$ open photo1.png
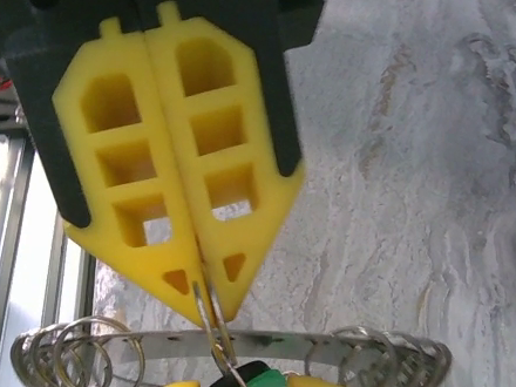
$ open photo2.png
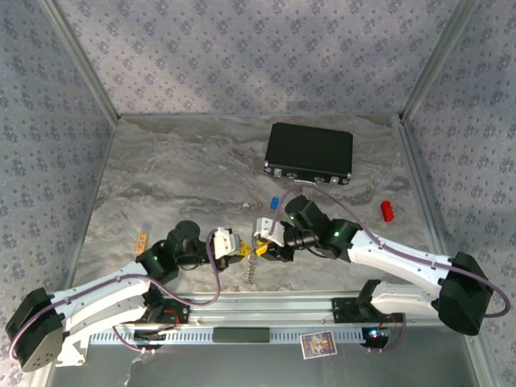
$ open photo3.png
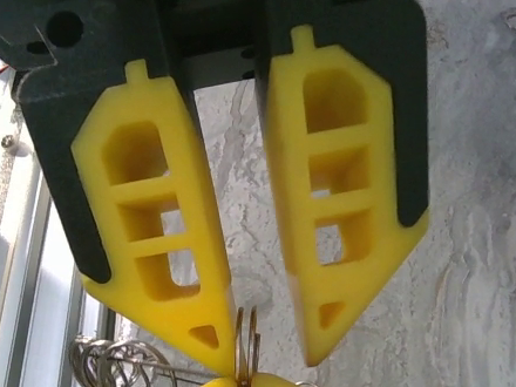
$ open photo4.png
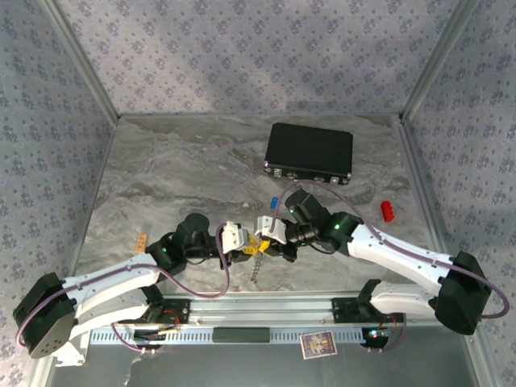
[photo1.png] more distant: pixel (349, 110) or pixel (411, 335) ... Pixel (349, 110)
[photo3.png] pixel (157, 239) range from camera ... 3 inches
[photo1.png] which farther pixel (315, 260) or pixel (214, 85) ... Pixel (315, 260)
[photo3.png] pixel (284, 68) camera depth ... 3 inches
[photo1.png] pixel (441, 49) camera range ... 14 inches
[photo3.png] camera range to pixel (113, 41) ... 3 inches
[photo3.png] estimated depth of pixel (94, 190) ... 3 inches
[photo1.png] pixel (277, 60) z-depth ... 4 inches
